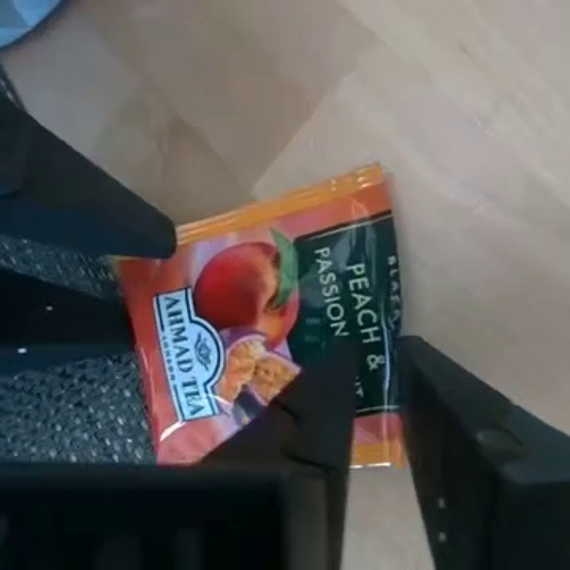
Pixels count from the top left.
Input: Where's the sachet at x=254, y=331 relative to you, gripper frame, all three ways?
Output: 0.028 m to the left, 0.005 m up, 0.010 m forward
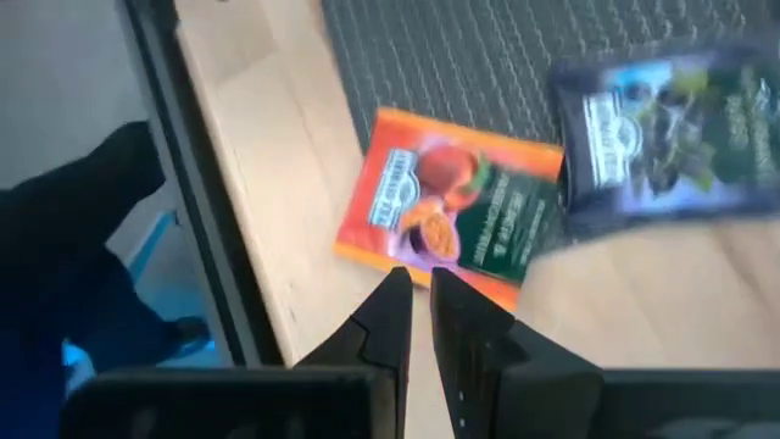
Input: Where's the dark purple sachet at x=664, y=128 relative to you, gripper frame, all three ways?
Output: 0.088 m to the right, 0.037 m up, 0.047 m forward
